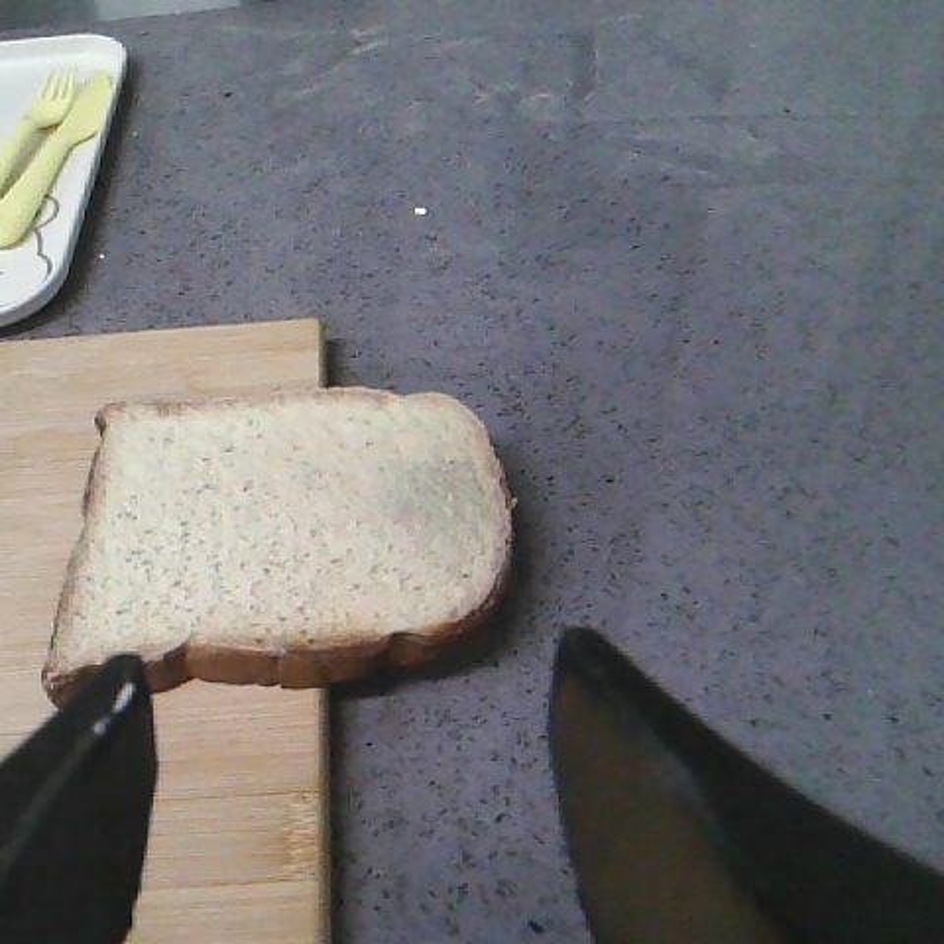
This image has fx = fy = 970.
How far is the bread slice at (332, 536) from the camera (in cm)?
29.9
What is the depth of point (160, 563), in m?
0.297
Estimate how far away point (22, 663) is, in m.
0.298
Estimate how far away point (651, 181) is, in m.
0.460
